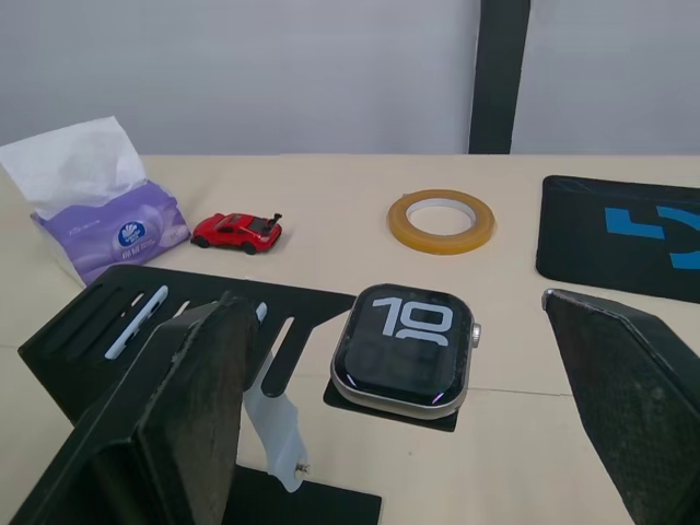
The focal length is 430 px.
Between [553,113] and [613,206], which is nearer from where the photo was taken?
[613,206]

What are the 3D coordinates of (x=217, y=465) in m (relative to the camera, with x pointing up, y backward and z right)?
(-0.035, -0.073, -0.022)

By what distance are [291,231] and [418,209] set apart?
0.148 meters

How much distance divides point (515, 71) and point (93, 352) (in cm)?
70.3

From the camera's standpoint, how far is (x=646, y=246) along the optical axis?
417mm

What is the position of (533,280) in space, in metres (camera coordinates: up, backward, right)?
(-0.021, -0.394, 0.168)

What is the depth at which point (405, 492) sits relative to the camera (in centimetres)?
25.4

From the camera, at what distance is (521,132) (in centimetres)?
72.7

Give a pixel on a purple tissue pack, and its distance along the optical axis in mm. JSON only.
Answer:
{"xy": [105, 219], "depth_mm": 421}

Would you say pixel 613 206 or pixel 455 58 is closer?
pixel 613 206

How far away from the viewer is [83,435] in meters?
0.055

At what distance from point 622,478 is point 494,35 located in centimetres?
70.2

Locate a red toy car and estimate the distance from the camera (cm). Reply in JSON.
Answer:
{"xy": [236, 232], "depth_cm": 45.6}

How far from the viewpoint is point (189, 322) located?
2.98 inches

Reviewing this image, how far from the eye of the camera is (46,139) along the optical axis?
417mm

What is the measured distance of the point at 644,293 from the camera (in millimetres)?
368

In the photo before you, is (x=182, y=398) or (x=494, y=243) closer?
(x=182, y=398)

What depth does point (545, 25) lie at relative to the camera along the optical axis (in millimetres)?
637

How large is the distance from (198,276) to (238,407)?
0.277 ft
